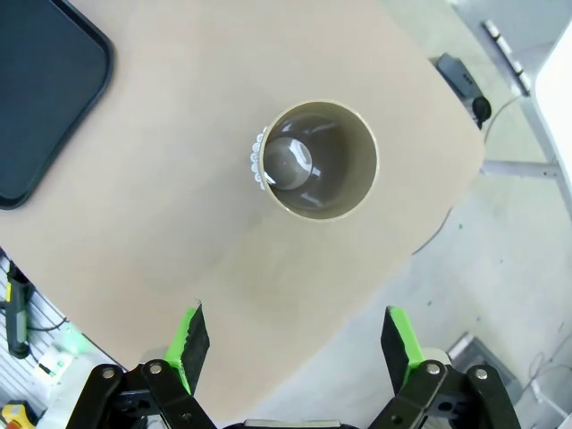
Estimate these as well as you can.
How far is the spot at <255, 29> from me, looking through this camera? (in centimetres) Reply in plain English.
The range from the camera to the spot at <255, 29> is 34 centimetres.

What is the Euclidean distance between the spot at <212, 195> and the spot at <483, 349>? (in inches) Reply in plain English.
The distance separating the spot at <212, 195> and the spot at <483, 349> is roughly 78 inches.

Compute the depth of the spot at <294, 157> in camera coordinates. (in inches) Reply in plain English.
The estimated depth of the spot at <294, 157> from the camera is 14 inches.

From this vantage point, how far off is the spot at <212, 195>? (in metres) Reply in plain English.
Seen from the camera, the spot at <212, 195> lies at a depth of 0.37 metres.

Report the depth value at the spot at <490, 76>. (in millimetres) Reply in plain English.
The spot at <490, 76> is at a depth of 1361 millimetres.

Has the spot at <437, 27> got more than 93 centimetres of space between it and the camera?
yep

